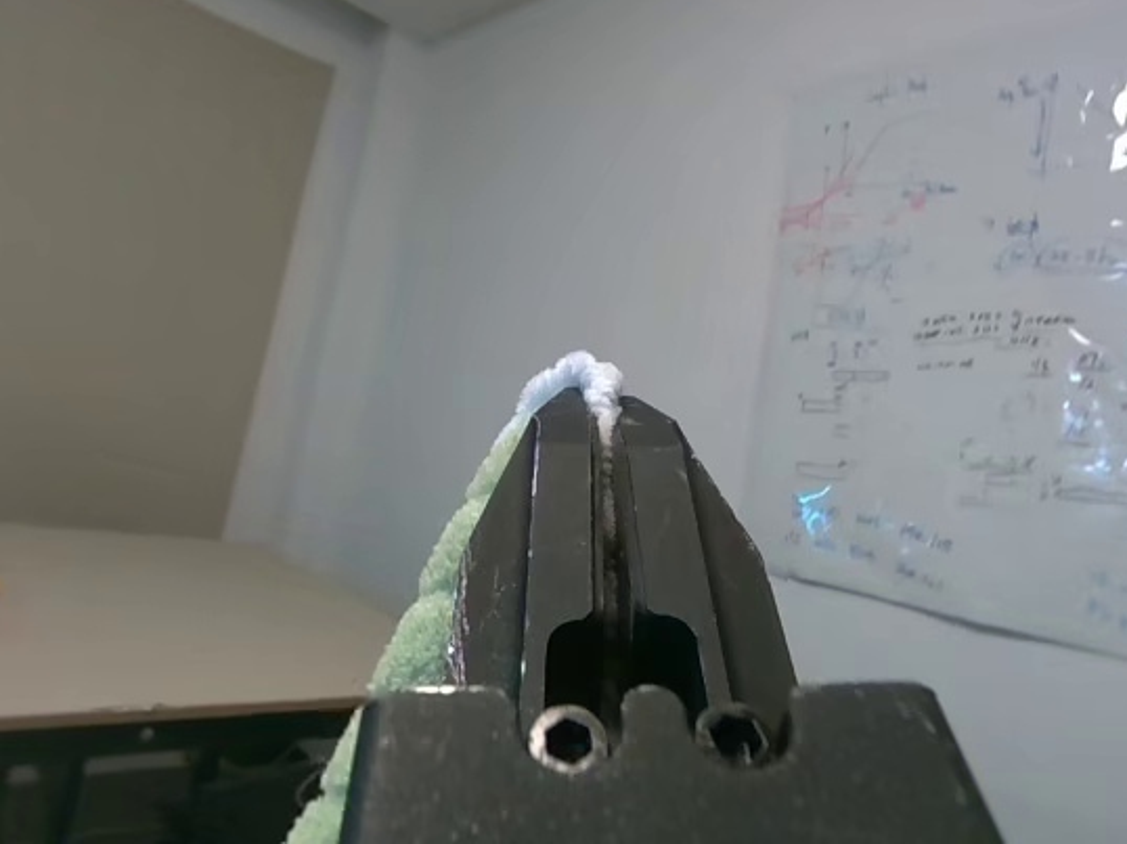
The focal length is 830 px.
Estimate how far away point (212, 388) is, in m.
2.257
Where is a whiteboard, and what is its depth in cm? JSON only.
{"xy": [973, 430], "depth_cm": 122.5}
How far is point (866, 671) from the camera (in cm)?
127.8
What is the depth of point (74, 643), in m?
1.173
